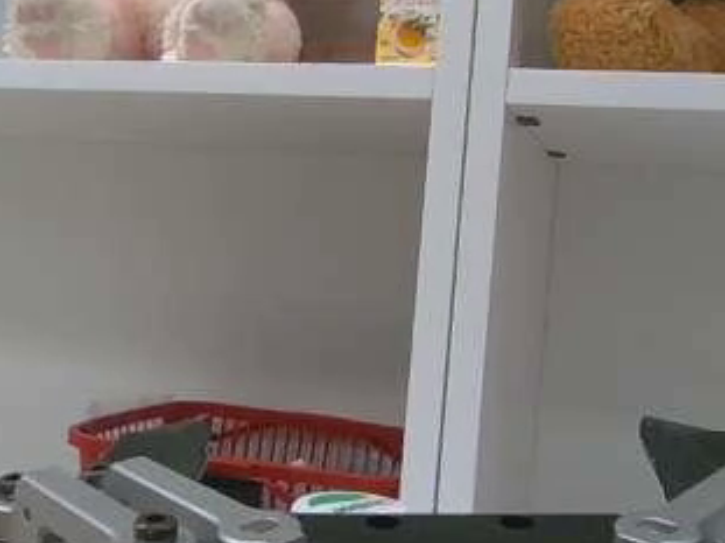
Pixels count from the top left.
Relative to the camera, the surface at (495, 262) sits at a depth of 46.7 cm.
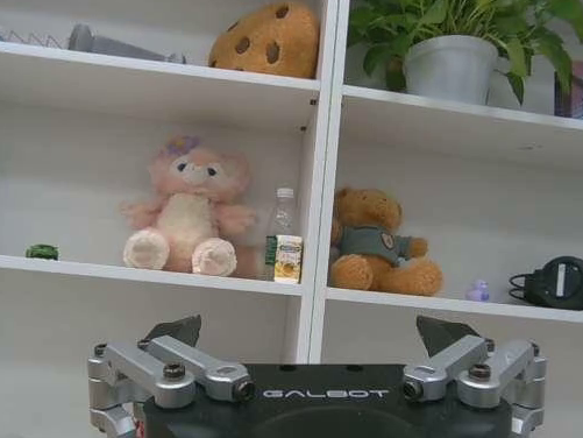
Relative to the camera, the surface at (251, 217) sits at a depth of 85.7 cm.
